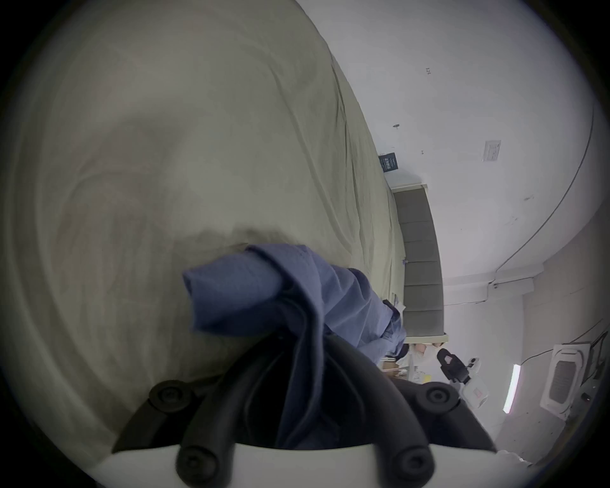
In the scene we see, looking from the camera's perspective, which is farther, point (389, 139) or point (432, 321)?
point (389, 139)

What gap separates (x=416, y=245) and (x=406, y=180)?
23.65 inches

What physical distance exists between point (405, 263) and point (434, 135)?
93.6cm

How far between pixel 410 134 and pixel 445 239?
1874 millimetres

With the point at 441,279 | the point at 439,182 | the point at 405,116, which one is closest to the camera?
the point at 405,116

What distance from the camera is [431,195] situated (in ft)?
4.68

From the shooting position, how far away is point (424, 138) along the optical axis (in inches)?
36.76

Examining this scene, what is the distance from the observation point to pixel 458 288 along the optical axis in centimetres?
289.2

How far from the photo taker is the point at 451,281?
3018mm

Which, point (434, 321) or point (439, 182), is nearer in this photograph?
point (434, 321)

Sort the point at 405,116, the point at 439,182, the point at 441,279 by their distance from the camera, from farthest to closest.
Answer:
the point at 439,182, the point at 441,279, the point at 405,116

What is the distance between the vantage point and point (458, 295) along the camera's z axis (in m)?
2.85

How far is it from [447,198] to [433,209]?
0.22 metres

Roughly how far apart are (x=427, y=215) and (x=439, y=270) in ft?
1.40

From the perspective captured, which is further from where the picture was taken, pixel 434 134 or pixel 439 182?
pixel 439 182

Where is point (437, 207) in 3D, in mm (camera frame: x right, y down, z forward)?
(1405, -394, 1554)

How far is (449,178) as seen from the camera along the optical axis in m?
1.18

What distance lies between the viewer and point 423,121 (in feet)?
2.69

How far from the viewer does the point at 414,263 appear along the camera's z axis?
1080mm

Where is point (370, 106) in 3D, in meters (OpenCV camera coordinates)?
(0.389, -0.819, 0.818)

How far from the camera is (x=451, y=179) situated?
1179mm

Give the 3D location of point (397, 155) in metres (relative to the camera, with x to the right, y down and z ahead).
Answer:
(0.685, -0.665, 1.126)

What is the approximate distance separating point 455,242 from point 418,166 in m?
1.78
